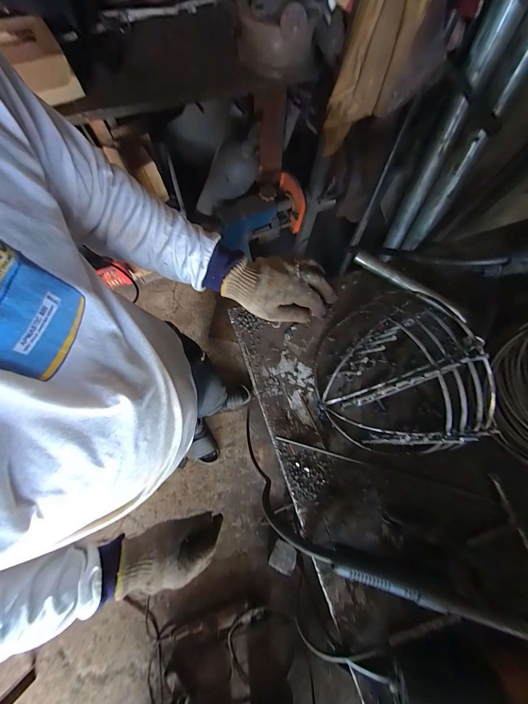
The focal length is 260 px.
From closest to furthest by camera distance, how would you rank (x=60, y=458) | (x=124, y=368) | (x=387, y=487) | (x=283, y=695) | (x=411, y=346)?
(x=60, y=458) < (x=124, y=368) < (x=387, y=487) < (x=411, y=346) < (x=283, y=695)

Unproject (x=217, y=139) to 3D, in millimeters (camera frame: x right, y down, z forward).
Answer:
(-233, -1066, 1309)

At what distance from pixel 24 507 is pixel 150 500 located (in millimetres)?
1101

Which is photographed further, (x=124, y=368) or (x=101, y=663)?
(x=101, y=663)

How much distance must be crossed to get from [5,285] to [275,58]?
3.401 ft

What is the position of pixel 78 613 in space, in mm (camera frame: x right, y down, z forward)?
(-219, 310, 307)

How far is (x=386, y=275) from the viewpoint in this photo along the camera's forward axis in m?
0.43

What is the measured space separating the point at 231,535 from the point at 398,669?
0.98 meters

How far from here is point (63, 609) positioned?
295 mm

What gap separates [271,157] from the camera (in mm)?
1028

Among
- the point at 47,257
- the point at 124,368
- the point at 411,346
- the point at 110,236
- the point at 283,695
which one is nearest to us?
the point at 47,257

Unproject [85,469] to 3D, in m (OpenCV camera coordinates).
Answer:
(-0.156, 0.103, 0.228)

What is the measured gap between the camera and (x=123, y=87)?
0.72 metres

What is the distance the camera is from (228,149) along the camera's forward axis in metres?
0.91

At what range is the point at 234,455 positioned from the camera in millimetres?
1194

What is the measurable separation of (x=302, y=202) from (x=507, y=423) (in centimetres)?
102.7

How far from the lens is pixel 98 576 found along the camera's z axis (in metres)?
0.32

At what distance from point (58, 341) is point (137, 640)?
1422 mm

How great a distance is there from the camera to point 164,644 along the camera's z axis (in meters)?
0.99

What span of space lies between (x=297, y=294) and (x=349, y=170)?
2.669ft

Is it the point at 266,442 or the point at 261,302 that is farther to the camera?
the point at 266,442

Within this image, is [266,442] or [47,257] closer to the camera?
[47,257]

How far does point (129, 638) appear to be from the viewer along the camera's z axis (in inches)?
39.68
